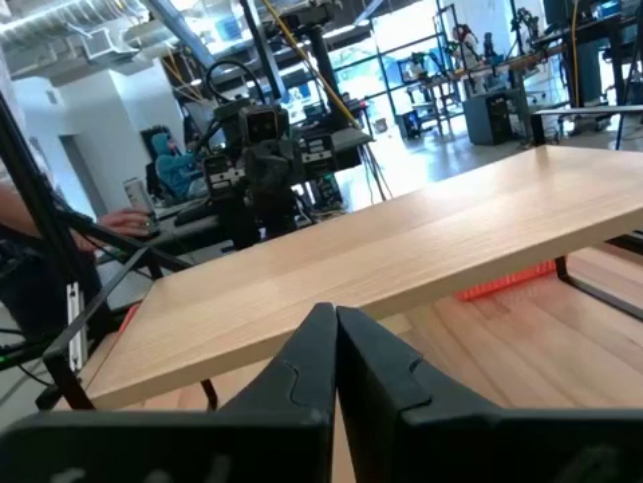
the point at (194, 321) z distance from camera - 0.292 m
the point at (121, 122) depth - 3.604 m
Distance (the point at (494, 317), the point at (129, 38)) - 4.076 m
3D dist the point at (121, 122) to the point at (194, 321) - 3.844 m
which nearer the point at (399, 231) or the point at (540, 220) - the point at (540, 220)
distance from camera to the point at (494, 317) - 0.448 m
point-to-point distance the point at (399, 231)–the point at (540, 220) - 0.100 m
